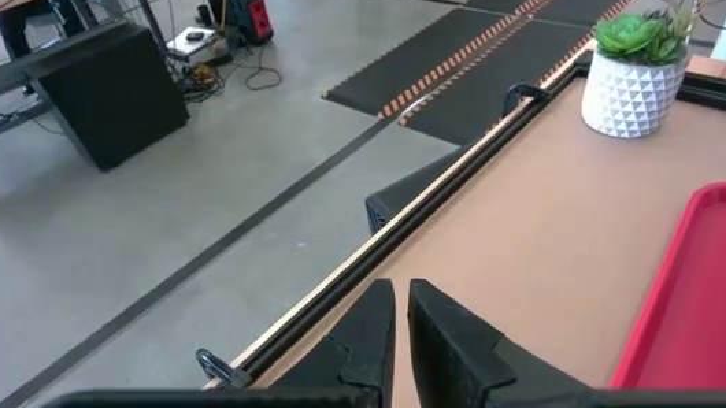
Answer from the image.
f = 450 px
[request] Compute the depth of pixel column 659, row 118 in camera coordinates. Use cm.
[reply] approx. 69 centimetres
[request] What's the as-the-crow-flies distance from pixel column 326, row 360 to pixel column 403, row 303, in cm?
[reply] approx. 3 centimetres
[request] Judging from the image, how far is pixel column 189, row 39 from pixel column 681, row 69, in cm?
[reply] approx. 307 centimetres
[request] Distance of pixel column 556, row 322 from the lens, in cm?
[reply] approx. 51 centimetres
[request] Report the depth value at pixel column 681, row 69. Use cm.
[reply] approx. 63 centimetres
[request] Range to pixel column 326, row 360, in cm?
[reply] approx. 7 centimetres
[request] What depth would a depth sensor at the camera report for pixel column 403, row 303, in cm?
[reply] approx. 10 centimetres
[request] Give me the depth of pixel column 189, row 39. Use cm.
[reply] approx. 306 centimetres
